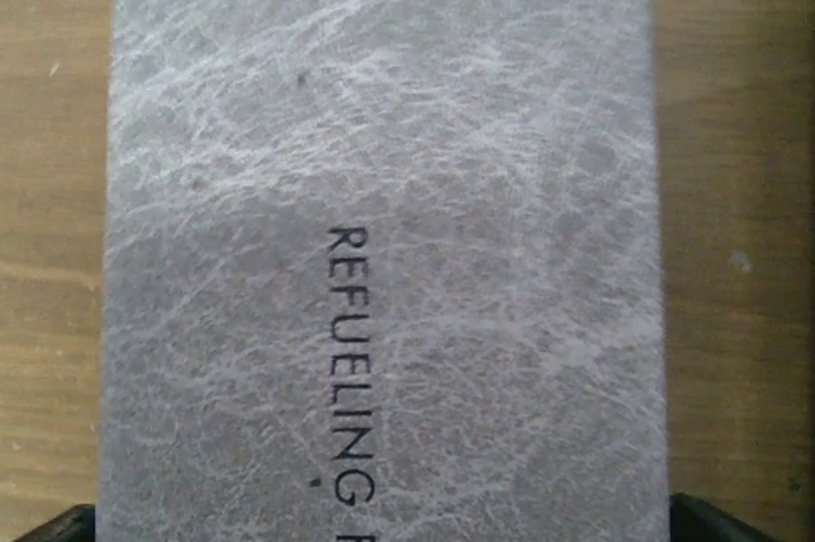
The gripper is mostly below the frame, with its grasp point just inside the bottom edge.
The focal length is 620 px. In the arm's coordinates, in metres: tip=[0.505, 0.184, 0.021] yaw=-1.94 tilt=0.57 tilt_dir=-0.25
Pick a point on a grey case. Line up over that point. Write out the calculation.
Grey case: pixel (386, 408)
Going straight down, the gripper lands at: (386, 537)
Error right in the picture ≈ 0.002 m
Error up in the picture ≈ 0.020 m
Picture right, in the arm's axes = (cos(yaw), sin(yaw)) = (cos(-1.94), sin(-1.94)) = (-0.361, -0.933)
Picture up, in the arm's axes = (-sin(yaw), cos(yaw)) = (0.933, -0.361)
Move = error right * picture right + error up * picture up = 0.002 * (-0.361, -0.933) + 0.020 * (0.933, -0.361) = (0.018, -0.009) m
Goal = tip + move = (0.505, 0.184) + (0.018, -0.009) = (0.523, 0.175) m
Distance to move = sqrt(0.018^2 + (-0.009)^2) = 0.02012 m
Lined up already (within 0.02 m)? 0.02012 >= 0.02, so no
